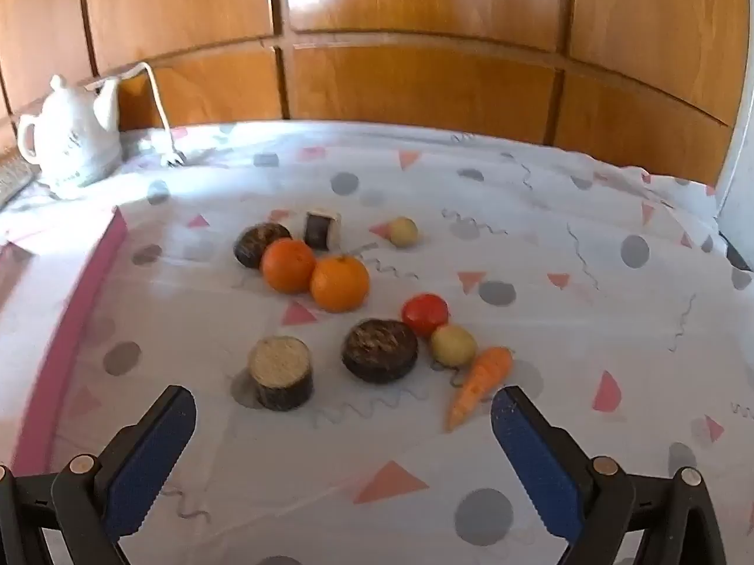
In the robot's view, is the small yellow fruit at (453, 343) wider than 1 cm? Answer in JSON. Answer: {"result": true}
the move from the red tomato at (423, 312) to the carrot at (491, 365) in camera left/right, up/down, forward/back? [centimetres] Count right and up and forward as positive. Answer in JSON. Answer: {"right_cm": 3.4, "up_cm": -2.8, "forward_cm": -3.1}
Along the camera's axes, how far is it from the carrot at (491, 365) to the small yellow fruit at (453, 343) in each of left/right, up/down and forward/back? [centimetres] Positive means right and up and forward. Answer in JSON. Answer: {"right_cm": -2.0, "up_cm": 1.1, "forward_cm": 1.3}
